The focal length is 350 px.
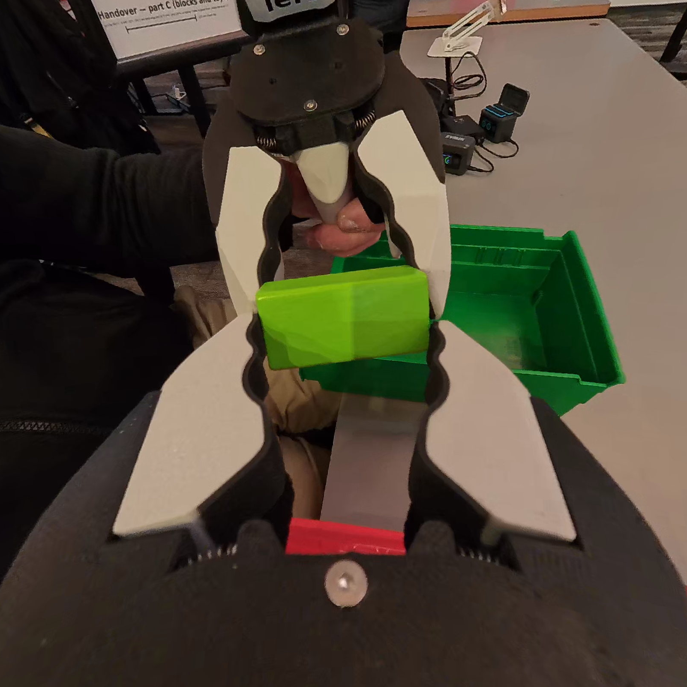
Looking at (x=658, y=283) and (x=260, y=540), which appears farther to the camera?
(x=658, y=283)

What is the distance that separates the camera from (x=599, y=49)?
110.2 cm

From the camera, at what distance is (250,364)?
0.323ft

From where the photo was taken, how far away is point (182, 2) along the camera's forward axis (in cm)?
47.7

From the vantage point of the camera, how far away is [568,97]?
0.90 metres

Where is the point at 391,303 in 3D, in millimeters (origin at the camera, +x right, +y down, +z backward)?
(17, -14, -125)

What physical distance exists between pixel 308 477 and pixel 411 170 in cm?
34.8

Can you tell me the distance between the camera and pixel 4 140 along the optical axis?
0.29m

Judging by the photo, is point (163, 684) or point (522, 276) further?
point (522, 276)

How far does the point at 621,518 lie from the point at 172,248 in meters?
0.44

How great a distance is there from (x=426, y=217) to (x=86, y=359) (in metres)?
0.30

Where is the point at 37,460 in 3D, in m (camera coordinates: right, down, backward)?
(-0.215, 0.082, -0.243)

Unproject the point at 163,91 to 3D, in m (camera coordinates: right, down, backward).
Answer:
(-1.627, -2.280, -3.151)

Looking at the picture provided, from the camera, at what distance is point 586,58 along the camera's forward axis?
41.84 inches

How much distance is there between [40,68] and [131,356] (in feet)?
4.32

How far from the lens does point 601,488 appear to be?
0.07 metres

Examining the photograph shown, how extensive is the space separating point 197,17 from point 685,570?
0.85 metres

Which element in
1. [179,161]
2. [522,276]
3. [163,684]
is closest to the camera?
[163,684]

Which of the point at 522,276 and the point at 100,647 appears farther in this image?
the point at 522,276

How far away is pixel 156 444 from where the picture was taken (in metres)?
0.07

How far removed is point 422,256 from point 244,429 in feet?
0.32

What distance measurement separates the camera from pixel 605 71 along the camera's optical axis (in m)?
0.99

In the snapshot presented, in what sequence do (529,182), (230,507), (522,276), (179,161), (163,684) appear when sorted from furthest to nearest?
(529,182) > (522,276) > (179,161) > (230,507) > (163,684)
